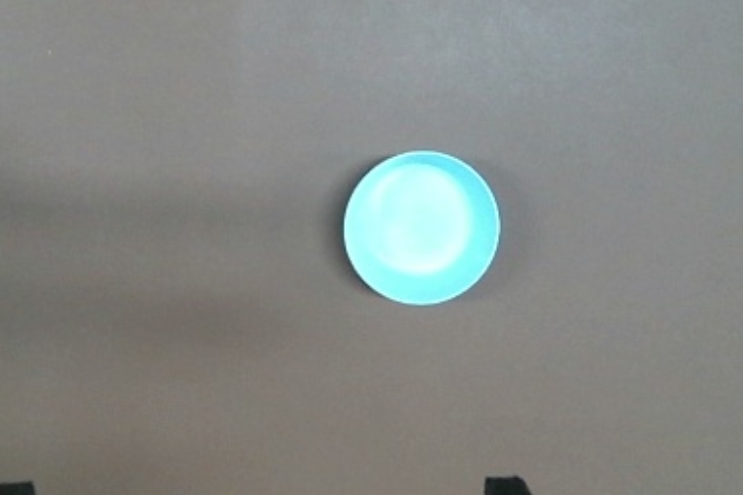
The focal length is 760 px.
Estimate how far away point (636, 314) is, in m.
0.642
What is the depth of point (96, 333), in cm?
66.3
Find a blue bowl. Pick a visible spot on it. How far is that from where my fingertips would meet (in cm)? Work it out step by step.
Where the fingertips would meet: pixel (262, 492), depth ≈ 16.4 cm
Blue bowl: pixel (421, 212), depth ≈ 62.4 cm
Forward = object depth - fingertip depth = 62.4 - 16.4 = 46.0 cm
Right of the fingertips ≈ 10.1 cm
Down from the fingertips ≈ -6.3 cm
Distance = √(forward² + right² + down²) = √(46.0² + 10.1² + (-6.3)²) = 47.5 cm
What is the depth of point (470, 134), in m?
0.623
